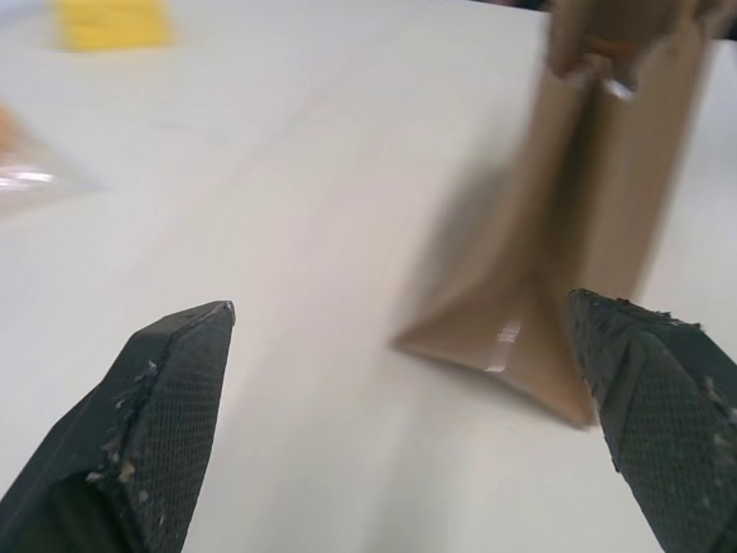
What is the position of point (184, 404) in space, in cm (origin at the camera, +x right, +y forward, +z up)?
(-2.8, 7.5, -1.9)

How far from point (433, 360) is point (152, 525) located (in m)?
0.197

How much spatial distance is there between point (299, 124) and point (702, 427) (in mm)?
391

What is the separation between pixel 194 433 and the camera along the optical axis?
7.9 centimetres

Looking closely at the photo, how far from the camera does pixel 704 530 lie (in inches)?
2.49

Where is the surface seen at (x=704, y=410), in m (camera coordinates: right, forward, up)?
(0.042, 0.062, -0.017)

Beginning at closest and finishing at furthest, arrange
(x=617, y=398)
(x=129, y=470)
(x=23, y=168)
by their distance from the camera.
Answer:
(x=129, y=470)
(x=617, y=398)
(x=23, y=168)

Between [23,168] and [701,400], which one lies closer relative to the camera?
[701,400]

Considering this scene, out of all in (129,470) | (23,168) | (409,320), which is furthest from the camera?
(23,168)

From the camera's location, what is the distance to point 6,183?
32.6 cm

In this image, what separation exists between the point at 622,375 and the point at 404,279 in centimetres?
21.1

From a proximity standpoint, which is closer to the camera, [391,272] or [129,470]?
[129,470]

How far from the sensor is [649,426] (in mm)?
74

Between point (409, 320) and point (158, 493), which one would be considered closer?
point (158, 493)

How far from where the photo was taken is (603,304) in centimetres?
9.0

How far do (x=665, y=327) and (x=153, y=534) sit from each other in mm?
78

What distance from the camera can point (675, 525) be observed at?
6.9cm

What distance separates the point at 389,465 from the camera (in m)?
0.210

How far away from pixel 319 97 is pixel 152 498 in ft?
1.404

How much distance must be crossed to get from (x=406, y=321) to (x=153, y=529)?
0.688 feet

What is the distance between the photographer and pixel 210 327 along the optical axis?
89 millimetres

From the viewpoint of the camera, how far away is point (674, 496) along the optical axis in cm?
6.9

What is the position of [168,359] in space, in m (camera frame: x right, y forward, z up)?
(-0.028, 0.070, -0.012)
